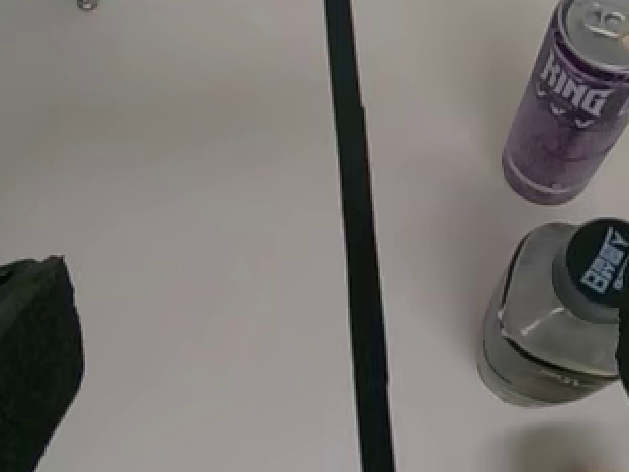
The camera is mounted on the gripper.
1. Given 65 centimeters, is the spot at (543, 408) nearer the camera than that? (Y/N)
Y.
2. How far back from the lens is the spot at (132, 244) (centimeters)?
48.8 centimeters.
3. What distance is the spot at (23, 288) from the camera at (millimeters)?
106 millimeters.
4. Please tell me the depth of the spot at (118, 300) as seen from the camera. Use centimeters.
47.5 centimeters.
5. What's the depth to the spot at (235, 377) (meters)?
0.455 meters.
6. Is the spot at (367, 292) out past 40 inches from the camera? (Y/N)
N.
